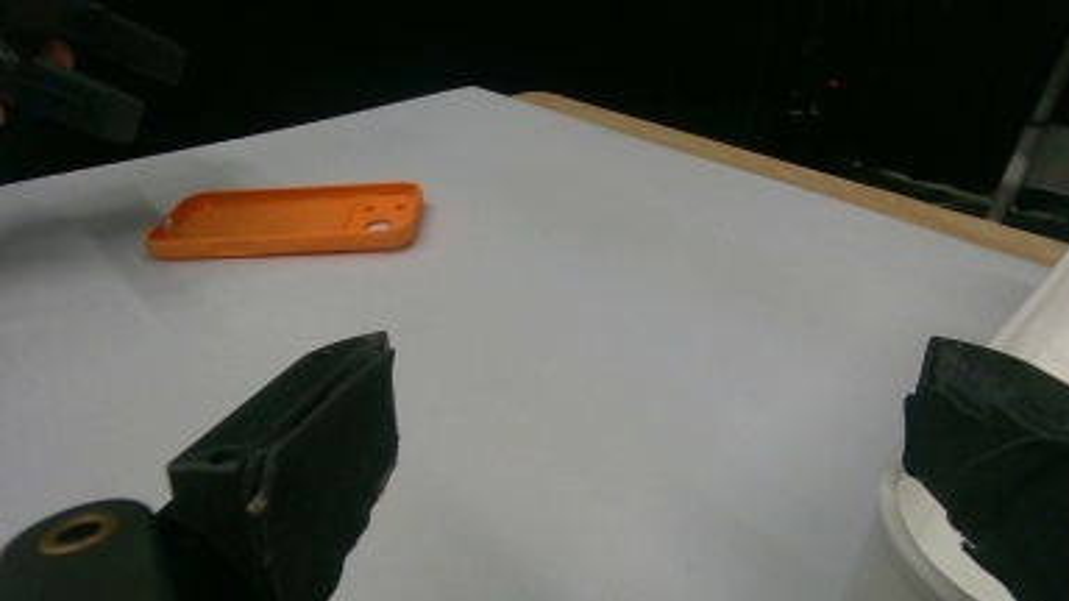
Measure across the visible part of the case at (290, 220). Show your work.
Real size ≈ 15.9 cm
Opposite edges: (153, 227), (420, 215)
Size in the image = √((420 − 153)² + (227 − 215)²) = 267 px
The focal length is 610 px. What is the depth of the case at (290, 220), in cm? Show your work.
Depth = focal length × real size ÷ size in the image = 610 × 15.9 ÷ 267 = 36.3 cm
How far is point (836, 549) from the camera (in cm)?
20.0
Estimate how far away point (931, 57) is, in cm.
174.6
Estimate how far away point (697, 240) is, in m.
0.379
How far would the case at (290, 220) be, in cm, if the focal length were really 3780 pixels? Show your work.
Depth = focal length × real size ÷ size in the image = 3780 × 15.9 ÷ 267 = 225.1 cm
